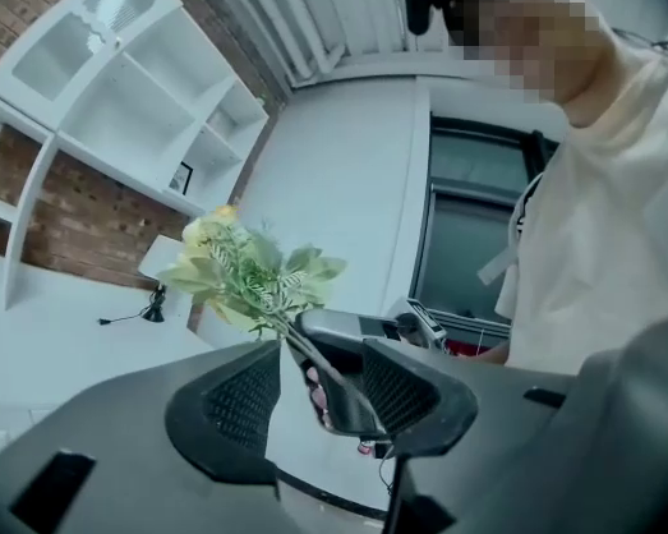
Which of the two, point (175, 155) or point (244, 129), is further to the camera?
point (244, 129)

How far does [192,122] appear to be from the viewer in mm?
495

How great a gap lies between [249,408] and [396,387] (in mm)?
62

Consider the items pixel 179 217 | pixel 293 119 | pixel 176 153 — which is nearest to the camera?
pixel 176 153

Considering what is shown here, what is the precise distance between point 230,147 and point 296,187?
43.6 centimetres

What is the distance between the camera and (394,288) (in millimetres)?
774

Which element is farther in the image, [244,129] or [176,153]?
[244,129]

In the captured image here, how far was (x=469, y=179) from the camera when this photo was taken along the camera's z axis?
1.061 m

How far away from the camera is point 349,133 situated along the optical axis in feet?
3.295

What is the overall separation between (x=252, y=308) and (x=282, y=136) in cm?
142.9

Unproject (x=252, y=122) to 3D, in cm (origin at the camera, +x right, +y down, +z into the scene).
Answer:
(-42.7, -76.4, 80.2)

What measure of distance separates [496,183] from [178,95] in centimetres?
183.6

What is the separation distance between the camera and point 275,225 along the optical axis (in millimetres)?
1024

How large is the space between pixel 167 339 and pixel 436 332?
798 millimetres

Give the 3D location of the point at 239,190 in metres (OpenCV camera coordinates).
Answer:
(-0.619, -0.494, 1.117)

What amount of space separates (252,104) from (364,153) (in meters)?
0.638

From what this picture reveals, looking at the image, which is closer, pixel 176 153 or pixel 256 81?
pixel 176 153

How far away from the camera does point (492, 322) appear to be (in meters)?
0.846

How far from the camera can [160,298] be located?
2.018ft

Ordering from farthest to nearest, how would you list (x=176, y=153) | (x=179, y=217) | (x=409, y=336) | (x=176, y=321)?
1. (x=179, y=217)
2. (x=176, y=321)
3. (x=176, y=153)
4. (x=409, y=336)

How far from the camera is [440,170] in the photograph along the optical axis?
113.2 cm

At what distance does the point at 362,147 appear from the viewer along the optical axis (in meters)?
0.960

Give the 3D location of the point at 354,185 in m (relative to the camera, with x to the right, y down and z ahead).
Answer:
(0.108, -0.412, 0.927)
